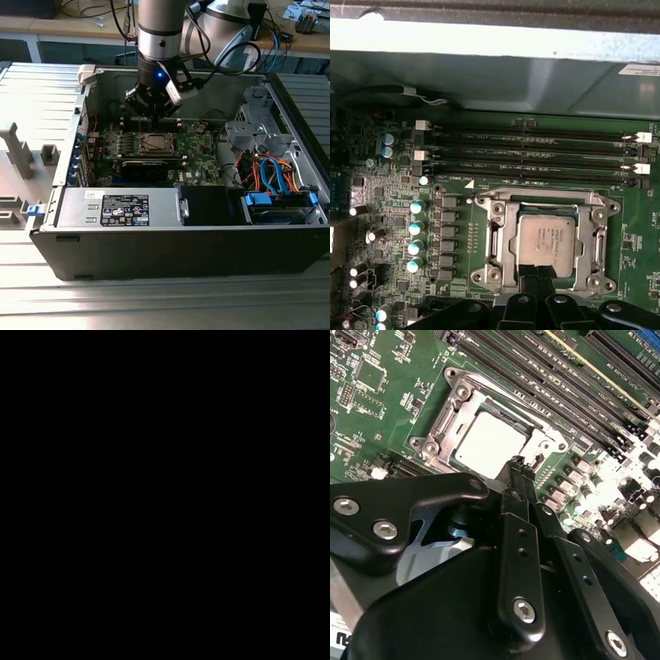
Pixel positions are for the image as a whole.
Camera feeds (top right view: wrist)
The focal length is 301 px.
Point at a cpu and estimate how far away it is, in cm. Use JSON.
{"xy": [546, 243], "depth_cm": 20.5}
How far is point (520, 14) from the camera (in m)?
0.066
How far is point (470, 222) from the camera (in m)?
0.215
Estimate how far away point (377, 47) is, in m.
0.067
